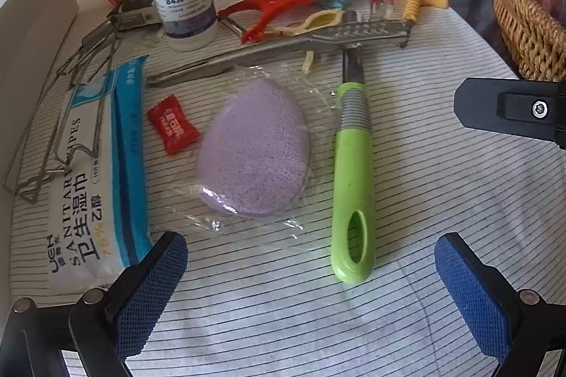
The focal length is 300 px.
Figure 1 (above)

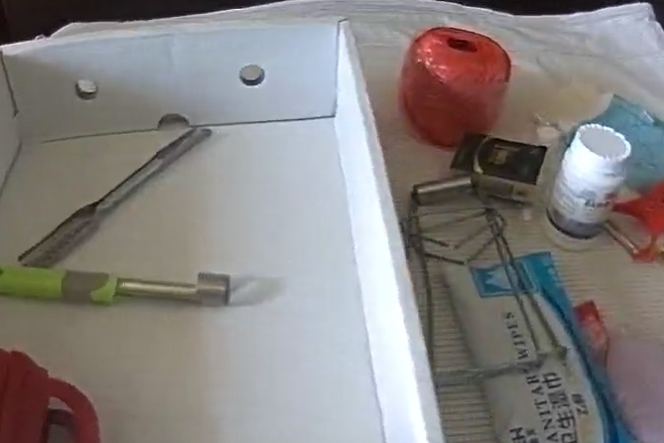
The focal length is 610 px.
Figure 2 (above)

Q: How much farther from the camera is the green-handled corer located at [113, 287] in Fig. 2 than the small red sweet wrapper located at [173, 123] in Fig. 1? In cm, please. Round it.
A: 21
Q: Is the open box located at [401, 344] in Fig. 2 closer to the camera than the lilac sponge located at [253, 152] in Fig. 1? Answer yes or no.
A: no
